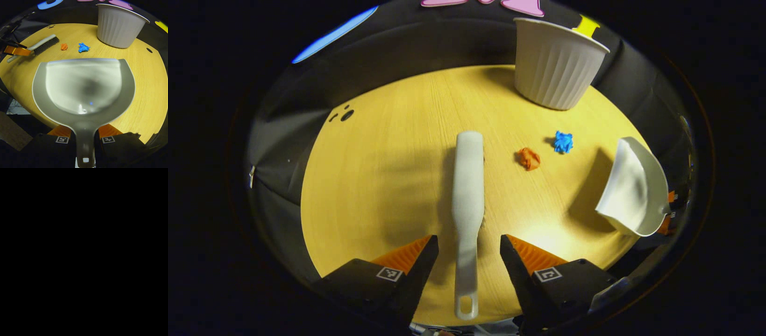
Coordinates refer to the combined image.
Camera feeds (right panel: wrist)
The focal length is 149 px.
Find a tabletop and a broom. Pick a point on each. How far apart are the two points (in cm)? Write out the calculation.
Tabletop: pixel (387, 177), depth ≈ 23.1 cm
Broom: pixel (467, 205), depth ≈ 14.4 cm
Difference in the image plane ≈ 13.9 cm
Depth difference = 23.1 - 14.4 = 8.7 cm
Straight-line distance = sqrt(difference in the image plane^2 + depth difference^2) = sqrt(13.9^2 + 8.7^2) = 16.4 cm
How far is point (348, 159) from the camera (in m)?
0.253
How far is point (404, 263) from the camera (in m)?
0.083
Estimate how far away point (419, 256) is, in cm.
10.0
